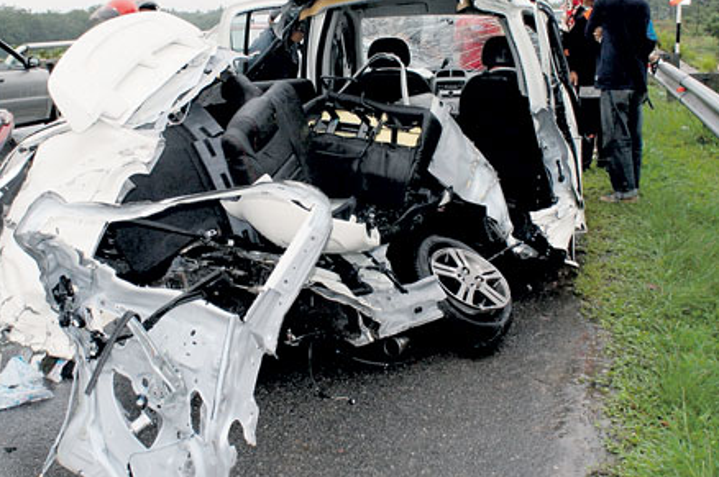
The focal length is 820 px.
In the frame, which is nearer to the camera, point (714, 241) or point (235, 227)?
point (235, 227)

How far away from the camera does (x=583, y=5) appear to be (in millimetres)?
9568

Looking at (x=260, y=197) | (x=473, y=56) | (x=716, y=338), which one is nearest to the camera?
(x=260, y=197)

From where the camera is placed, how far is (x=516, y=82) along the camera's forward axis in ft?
18.2

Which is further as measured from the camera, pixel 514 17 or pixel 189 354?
pixel 514 17

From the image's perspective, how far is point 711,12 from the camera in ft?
154

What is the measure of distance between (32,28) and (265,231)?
88.9ft

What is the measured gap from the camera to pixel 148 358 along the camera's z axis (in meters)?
2.67

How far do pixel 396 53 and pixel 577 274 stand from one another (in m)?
2.15

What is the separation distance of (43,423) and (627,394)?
270cm

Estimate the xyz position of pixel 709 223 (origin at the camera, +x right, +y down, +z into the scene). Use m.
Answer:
(2.71, -0.12, 6.48)

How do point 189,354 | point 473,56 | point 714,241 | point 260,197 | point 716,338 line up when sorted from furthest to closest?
1. point 473,56
2. point 714,241
3. point 716,338
4. point 260,197
5. point 189,354

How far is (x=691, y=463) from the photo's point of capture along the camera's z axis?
3078mm

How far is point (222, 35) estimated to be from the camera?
8.61m

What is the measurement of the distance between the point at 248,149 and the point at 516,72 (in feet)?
8.46

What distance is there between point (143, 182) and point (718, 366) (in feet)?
8.93

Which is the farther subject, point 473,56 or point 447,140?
point 473,56

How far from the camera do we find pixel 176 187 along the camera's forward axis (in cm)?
363

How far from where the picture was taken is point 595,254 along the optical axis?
20.0 ft

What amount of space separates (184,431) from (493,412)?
1635 millimetres

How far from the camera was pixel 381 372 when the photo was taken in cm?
420

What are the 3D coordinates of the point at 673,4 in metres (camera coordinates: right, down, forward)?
(6.07, -4.55, 16.01)

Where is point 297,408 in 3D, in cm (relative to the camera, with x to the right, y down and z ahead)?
(-29, 80, 383)
